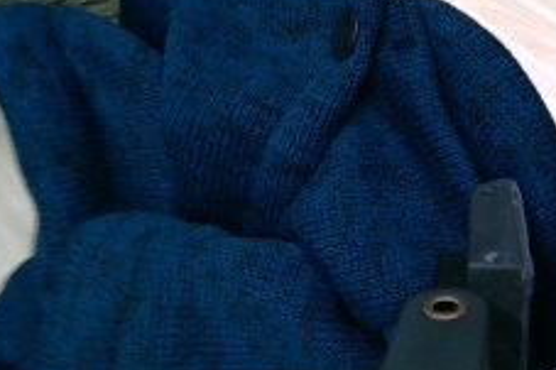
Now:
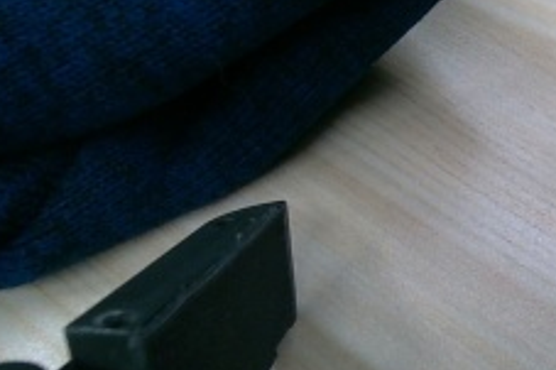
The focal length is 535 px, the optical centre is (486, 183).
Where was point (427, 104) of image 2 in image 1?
out of view
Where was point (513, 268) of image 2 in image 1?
out of view
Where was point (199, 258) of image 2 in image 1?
on the gripper
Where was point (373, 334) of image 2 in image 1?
out of view
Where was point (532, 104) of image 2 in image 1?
out of view
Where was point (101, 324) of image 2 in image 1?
on the gripper
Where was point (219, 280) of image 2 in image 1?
on the gripper
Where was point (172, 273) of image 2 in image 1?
on the gripper
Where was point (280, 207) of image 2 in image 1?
on the gripper
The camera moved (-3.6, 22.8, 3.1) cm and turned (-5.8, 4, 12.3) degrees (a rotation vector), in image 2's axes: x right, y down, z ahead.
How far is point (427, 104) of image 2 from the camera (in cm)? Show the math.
Match in image 1: out of view, so can't triangulate
Depth by eye: about 12.2 cm
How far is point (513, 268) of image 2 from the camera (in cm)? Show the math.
Match in image 1: out of view, so can't triangulate
Depth by eye: about 10.4 cm
